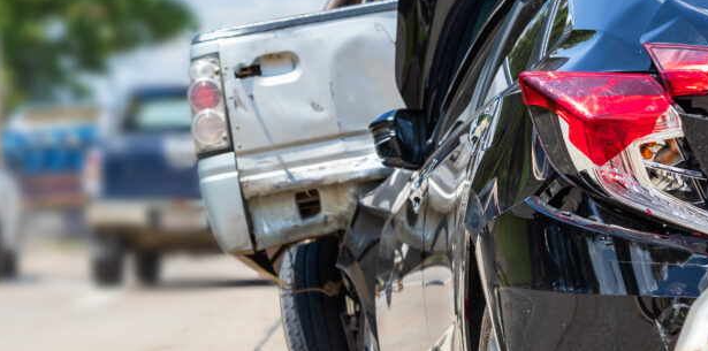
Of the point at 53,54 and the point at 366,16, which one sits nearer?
the point at 366,16

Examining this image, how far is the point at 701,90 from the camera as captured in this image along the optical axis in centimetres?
368

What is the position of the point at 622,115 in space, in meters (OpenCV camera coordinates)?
(0.51, -0.11, 3.70)

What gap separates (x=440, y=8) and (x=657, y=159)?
6.01ft

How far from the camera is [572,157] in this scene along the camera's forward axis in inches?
147

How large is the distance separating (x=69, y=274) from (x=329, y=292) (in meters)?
15.6

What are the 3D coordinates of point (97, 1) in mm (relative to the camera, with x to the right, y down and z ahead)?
(-4850, -3285, 36266)

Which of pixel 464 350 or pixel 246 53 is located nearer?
pixel 464 350

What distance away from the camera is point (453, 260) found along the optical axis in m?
4.32

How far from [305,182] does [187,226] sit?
34.7 ft

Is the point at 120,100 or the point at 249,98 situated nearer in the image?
the point at 249,98

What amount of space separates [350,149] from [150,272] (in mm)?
12250

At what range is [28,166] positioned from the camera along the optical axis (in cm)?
4462

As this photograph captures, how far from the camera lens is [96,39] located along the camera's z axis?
36.6 m

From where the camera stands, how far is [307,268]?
6.66 m

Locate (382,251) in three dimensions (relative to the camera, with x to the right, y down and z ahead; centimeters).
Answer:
(8, 21, 530)

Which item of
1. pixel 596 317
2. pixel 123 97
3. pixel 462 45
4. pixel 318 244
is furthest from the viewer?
pixel 123 97

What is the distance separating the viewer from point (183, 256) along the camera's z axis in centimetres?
1891

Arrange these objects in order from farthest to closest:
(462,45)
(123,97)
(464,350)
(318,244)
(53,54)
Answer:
(53,54)
(123,97)
(318,244)
(462,45)
(464,350)

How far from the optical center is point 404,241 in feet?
16.3

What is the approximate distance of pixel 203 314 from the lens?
10.7m

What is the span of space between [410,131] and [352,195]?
166 centimetres

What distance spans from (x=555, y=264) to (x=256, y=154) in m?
3.30
